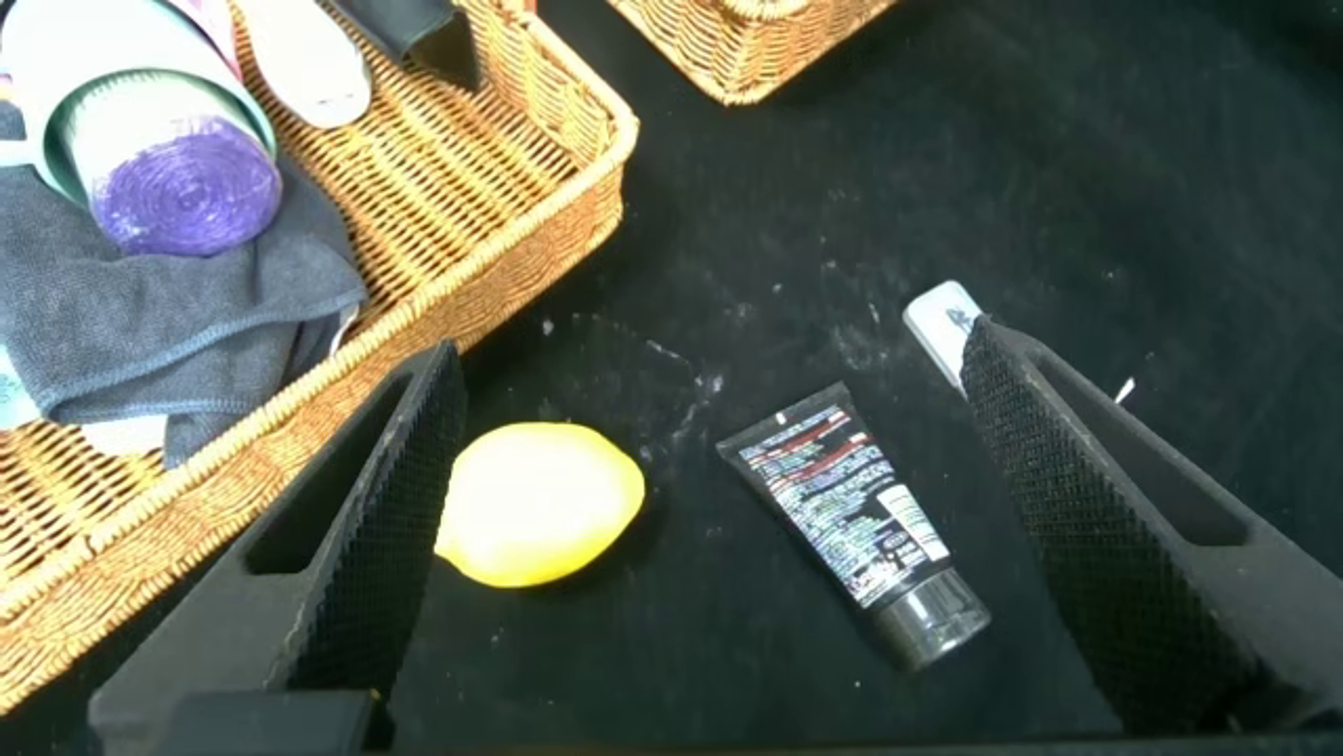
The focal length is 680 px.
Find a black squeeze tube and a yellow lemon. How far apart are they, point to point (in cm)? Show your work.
Black squeeze tube: at (804, 454), depth ≈ 32.6 cm
Yellow lemon: at (542, 502), depth ≈ 26.2 cm
Offset in the image plane ≈ 11.6 cm
Depth offset = 32.6 - 26.2 = 6.4 cm
Straight-line distance = √(offset in the image plane² + depth offset²) = √(11.6² + 6.4²) = 13.2 cm
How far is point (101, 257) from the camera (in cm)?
24.7
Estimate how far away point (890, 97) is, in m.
0.43
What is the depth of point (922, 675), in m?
0.31
